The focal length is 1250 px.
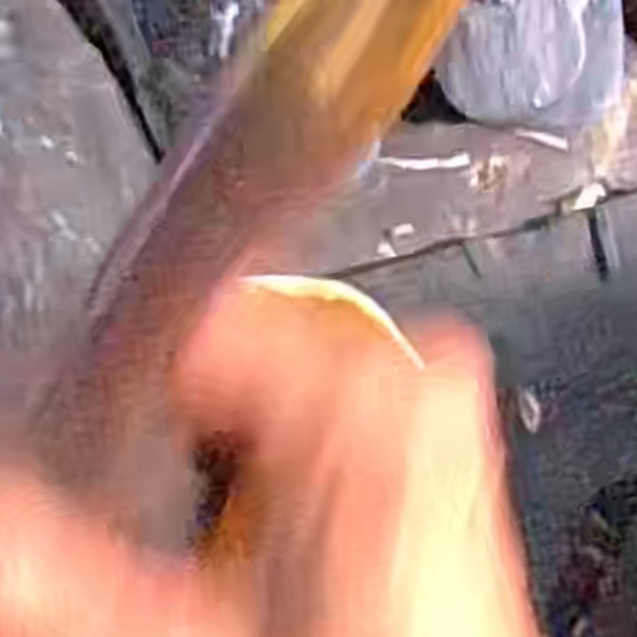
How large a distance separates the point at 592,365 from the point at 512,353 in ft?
0.118

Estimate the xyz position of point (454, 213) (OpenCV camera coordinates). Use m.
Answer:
(0.065, -0.050, 0.590)

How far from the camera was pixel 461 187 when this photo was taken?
592 mm

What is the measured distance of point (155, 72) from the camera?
573mm

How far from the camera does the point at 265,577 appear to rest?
222 millimetres

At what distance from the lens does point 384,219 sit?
592 mm

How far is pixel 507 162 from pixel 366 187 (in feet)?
0.224

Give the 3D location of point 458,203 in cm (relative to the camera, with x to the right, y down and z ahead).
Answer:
(6.7, -5.5, 59.1)

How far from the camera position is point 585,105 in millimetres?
586

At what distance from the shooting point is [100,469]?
21.9cm

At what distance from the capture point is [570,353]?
1.814ft

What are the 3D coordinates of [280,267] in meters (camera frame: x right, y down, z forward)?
(-0.017, -0.024, 0.589)

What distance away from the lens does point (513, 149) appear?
0.596 meters

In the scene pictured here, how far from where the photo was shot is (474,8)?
0.557 m
